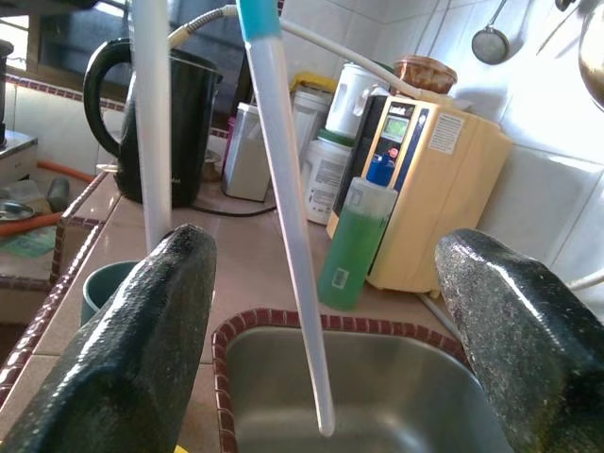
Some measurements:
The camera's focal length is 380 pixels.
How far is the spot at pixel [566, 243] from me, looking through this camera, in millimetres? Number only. 479
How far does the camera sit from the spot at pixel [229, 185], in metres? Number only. 0.837
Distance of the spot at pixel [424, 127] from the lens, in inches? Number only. 19.9
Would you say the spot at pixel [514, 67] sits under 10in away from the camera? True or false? False.
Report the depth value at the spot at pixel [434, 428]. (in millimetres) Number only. 491
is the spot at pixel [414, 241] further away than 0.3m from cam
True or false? True.
